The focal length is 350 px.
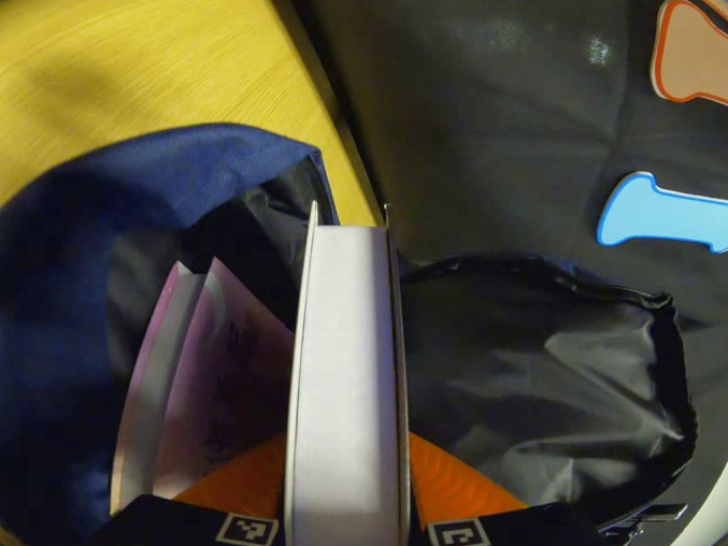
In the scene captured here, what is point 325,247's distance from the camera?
0.15 meters

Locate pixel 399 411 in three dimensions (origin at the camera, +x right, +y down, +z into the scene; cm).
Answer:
(1.2, 5.1, 10.2)

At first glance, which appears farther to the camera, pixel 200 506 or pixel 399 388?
pixel 399 388

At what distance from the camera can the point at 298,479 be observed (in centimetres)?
8.6

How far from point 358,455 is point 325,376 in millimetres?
32

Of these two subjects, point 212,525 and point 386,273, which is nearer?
point 212,525

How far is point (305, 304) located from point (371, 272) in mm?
31

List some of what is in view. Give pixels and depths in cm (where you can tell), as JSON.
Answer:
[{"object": "yellow wooden table", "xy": [97, 52]}, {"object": "white book", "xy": [346, 405], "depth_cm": 10.4}, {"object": "pinkish cover", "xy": [215, 394]}, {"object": "blue schoolbag", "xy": [38, 318]}]

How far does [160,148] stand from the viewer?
0.361 feet

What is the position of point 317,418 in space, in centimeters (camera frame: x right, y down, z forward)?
(-1.5, 5.3, 10.0)

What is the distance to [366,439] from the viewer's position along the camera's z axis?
97 mm

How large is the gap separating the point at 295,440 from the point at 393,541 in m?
0.05

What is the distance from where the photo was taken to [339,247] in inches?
5.77

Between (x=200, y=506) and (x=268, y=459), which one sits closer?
(x=200, y=506)

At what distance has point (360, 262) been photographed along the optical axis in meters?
0.14

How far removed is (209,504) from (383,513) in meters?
0.05

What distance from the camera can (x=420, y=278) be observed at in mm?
217

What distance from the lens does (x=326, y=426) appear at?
0.324ft
